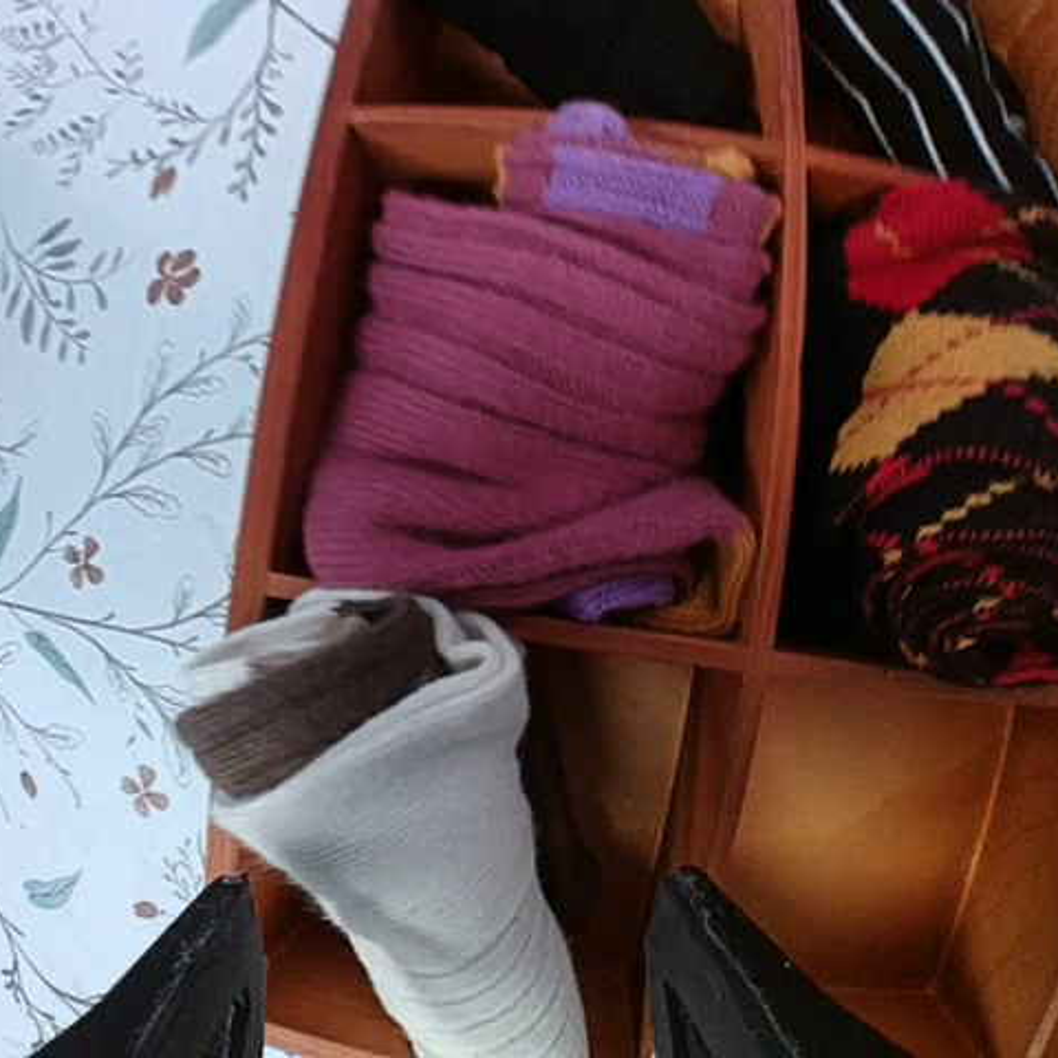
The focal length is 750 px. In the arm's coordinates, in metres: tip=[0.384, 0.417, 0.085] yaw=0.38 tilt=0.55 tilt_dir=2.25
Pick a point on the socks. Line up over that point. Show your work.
Socks: at (400, 816)
Going straight down, the gripper lands at: (463, 892)
Offset right in the image: about -0.008 m
Offset up in the image: about 0.013 m
Image right, in the arm's axes = (cos(yaw), sin(yaw)) = (cos(0.38), sin(0.38)) = (0.929, 0.371)
Image up, in the arm's axes = (-sin(yaw), cos(yaw)) = (-0.371, 0.929)
Move = offset right * image right + offset up * image up = -0.008 * (0.929, 0.371) + 0.013 * (-0.371, 0.929) = (-0.012, 0.009) m
Target = tip + move = (0.384, 0.417) + (-0.012, 0.009) = (0.372, 0.426) m
Length of the move = sqrt((-0.012)^2 + 0.009^2) = 0.015 m
Lined up to begin with (within 0.02 m)? 0.015 < 0.02, so yes
